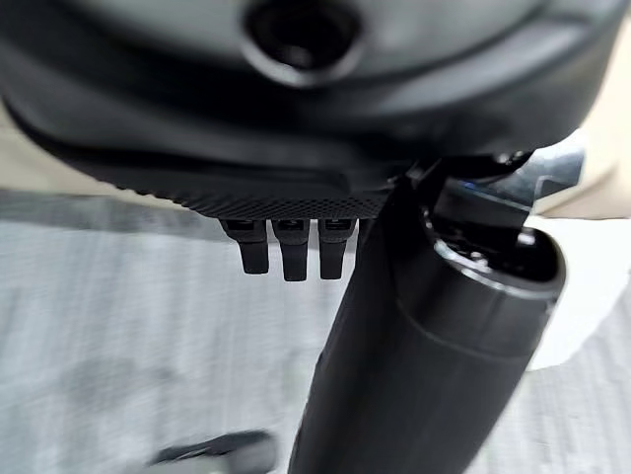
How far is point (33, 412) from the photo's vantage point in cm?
46.6

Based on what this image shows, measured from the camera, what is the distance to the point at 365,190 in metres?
0.07

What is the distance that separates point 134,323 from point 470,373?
1.995 feet

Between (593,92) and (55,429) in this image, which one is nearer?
(593,92)

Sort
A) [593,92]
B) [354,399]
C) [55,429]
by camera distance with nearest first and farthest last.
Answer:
1. [593,92]
2. [354,399]
3. [55,429]

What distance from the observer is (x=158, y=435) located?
0.51 m

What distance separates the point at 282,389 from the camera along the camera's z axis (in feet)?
1.90

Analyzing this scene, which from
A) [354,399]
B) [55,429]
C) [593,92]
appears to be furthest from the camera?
[55,429]

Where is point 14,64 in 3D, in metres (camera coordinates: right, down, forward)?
(-0.058, -0.033, 0.053)

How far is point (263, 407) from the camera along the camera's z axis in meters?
0.56

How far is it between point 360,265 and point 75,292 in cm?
63.0

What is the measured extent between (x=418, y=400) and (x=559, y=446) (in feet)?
3.46

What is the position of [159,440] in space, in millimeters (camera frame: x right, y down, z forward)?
(-289, 325, 505)

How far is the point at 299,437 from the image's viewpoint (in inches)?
3.70

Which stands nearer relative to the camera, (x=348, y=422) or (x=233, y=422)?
(x=348, y=422)

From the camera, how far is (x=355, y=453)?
0.08 meters

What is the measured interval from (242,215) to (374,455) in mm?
76

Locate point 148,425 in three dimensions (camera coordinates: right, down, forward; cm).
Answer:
(-30.7, 29.9, 50.6)

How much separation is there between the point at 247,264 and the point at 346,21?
4.80 inches

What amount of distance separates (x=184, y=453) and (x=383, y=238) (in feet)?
2.04

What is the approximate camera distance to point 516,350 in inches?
2.45

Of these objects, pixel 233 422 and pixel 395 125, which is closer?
pixel 395 125

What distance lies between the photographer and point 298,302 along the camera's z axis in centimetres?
62.0
